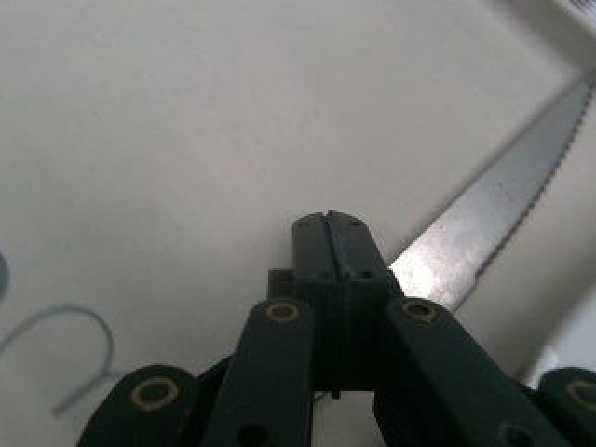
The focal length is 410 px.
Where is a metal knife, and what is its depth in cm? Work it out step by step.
Location: (440, 265)
Edges: (486, 169), (528, 211)
Apparent span = sqrt((528 - 486)**2 + (211 - 169)**2) = 59 px
Actual span ~ 1.7 cm
Distance = focal length * actual span / apparent span = 410 * 1.7 / 59 = 11.8 cm
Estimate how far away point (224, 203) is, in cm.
11.8
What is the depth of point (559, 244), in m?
0.115
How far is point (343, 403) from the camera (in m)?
0.087
